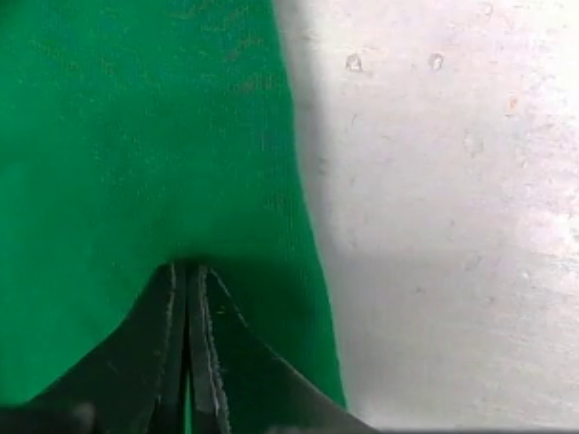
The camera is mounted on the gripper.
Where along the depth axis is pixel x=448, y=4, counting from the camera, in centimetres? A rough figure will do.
About 13 centimetres.
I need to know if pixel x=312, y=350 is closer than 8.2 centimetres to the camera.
No.
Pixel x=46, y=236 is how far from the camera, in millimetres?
About 155 millimetres.
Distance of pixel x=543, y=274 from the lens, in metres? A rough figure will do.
About 0.14 metres.
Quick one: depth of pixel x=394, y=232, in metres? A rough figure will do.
About 0.14 metres.
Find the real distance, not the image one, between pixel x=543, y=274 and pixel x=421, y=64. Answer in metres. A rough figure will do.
About 0.04 metres.
